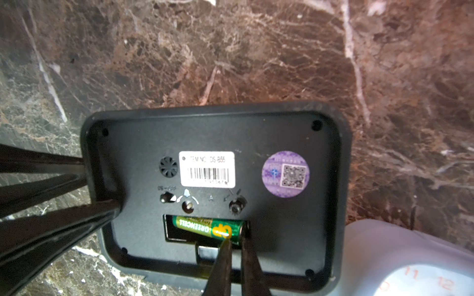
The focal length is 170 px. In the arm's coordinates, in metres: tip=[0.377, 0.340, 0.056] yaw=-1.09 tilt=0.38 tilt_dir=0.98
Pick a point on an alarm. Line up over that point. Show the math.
Alarm: pixel (230, 177)
Where the gripper would land: (235, 246)
Offset right in the picture: about -0.003 m
Offset up in the picture: about 0.038 m
Picture right, in the arm's axes = (cos(yaw), sin(yaw)) = (cos(-1.09), sin(-1.09)) = (0.462, -0.887)
Picture up, in the arm's axes = (-sin(yaw), cos(yaw)) = (0.887, 0.462)
Move = offset right * picture right + offset up * picture up = -0.003 * (0.462, -0.887) + 0.038 * (0.887, 0.462) = (0.032, 0.020) m
Goal = tip + move = (0.377, 0.340) + (0.032, 0.020) = (0.409, 0.360) m
Distance to move = sqrt(0.032^2 + 0.020^2) = 0.038 m
Lined up before moving (within 0.02 m)? 0.038 >= 0.02, so no
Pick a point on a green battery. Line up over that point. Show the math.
Green battery: pixel (207, 227)
Where the gripper would land: (235, 246)
Offset right in the picture: about -0.017 m
Offset up in the picture: about 0.009 m
Picture right, in the arm's axes = (cos(yaw), sin(yaw)) = (cos(-1.09), sin(-1.09)) = (0.462, -0.887)
Picture up, in the arm's axes = (-sin(yaw), cos(yaw)) = (0.887, 0.462)
Move = offset right * picture right + offset up * picture up = -0.017 * (0.462, -0.887) + 0.009 * (0.887, 0.462) = (0.000, 0.019) m
Goal = tip + move = (0.377, 0.340) + (0.000, 0.019) = (0.377, 0.359) m
Distance to move = sqrt(0.000^2 + 0.019^2) = 0.019 m
Lined up before moving (within 0.02 m)? 0.019 < 0.02, so yes
